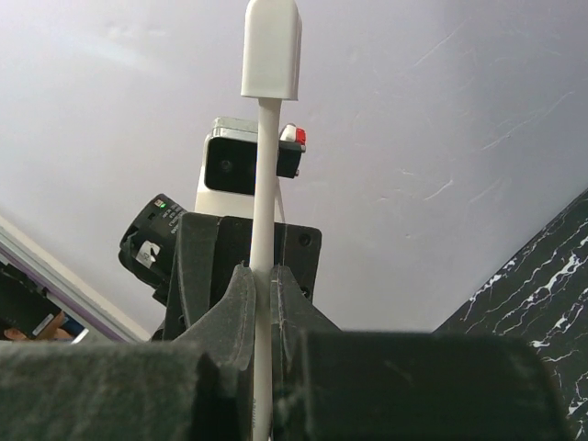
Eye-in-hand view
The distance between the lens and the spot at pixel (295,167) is 0.249m.
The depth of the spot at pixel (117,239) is 0.683m.
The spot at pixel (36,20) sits 0.604m from the camera.
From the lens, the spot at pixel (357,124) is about 0.669m away.
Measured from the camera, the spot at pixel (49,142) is 0.641m away.
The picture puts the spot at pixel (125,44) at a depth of 0.618m.
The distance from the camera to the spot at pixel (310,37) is 0.635m.
